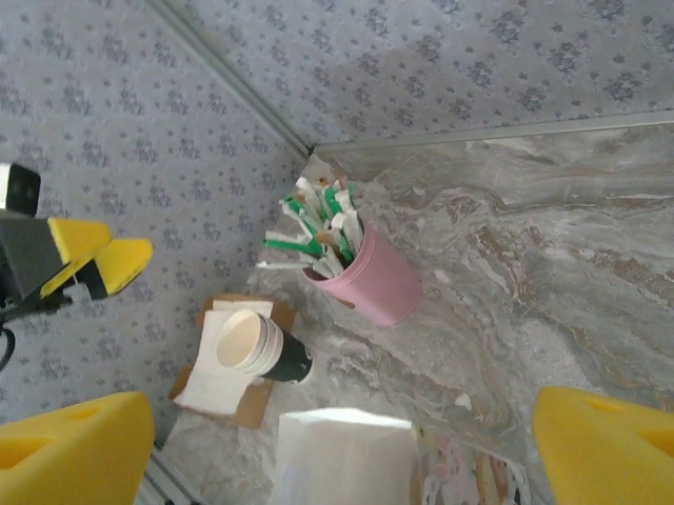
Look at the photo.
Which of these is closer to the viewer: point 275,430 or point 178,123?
Point 275,430 is in front.
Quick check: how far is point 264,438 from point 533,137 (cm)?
That's roughly 63cm.
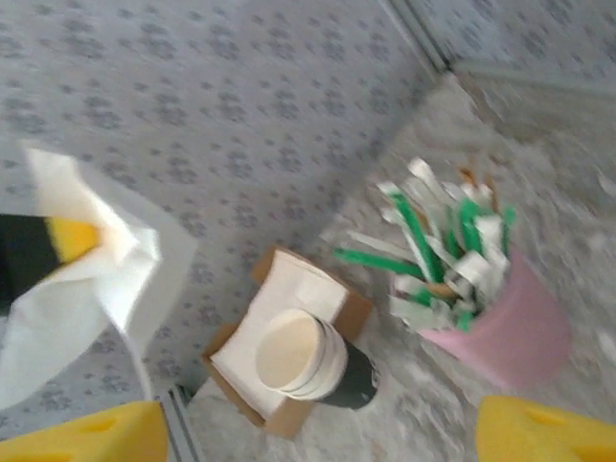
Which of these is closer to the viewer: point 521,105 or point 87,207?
Point 87,207 is in front.
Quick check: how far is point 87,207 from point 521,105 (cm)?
That's roughly 56cm.
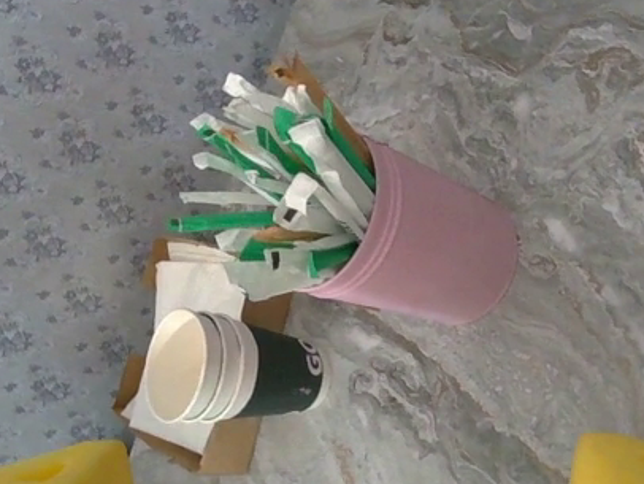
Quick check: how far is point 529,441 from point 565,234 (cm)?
That's roughly 15cm.
